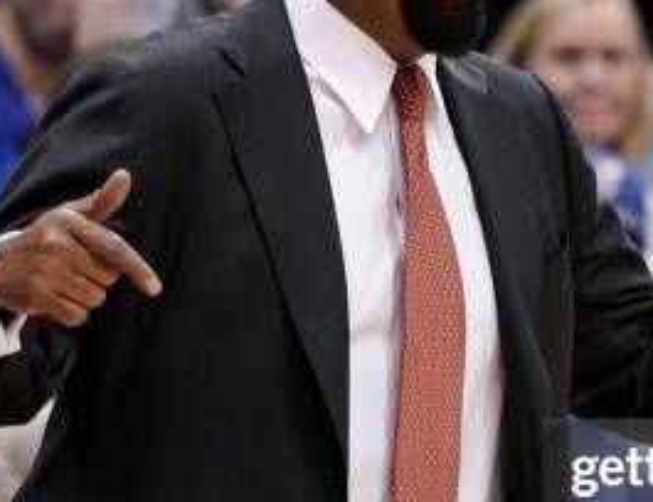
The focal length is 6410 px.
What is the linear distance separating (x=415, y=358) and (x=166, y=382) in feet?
0.91

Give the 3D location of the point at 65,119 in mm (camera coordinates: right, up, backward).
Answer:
(-268, 135, -6571)

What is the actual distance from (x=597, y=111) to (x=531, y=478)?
846 cm

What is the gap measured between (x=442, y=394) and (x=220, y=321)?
0.83 feet

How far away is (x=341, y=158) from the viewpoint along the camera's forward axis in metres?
6.72

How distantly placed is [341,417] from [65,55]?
8.52m

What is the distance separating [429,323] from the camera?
21.4 ft

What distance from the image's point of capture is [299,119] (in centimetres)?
666

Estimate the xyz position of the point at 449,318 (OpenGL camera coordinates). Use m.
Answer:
(0.13, -0.07, -6.56)

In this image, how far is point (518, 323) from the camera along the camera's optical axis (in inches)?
263

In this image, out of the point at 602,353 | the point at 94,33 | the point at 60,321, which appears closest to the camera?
the point at 60,321

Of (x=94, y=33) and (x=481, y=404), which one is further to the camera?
(x=94, y=33)

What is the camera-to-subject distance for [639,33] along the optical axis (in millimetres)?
15605

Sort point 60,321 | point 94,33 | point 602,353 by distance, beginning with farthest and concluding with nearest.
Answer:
1. point 94,33
2. point 602,353
3. point 60,321

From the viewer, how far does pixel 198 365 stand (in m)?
6.39

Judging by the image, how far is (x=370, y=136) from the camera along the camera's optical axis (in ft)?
22.2

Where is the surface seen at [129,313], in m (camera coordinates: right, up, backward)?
(-0.20, -0.06, -6.44)

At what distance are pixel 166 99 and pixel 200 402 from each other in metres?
0.36

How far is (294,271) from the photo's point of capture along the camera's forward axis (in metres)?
6.45

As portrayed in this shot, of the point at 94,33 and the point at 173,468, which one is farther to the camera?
the point at 94,33

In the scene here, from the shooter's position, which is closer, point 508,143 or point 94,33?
point 508,143

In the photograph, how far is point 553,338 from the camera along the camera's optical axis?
6884mm

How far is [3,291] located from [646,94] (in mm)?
9616
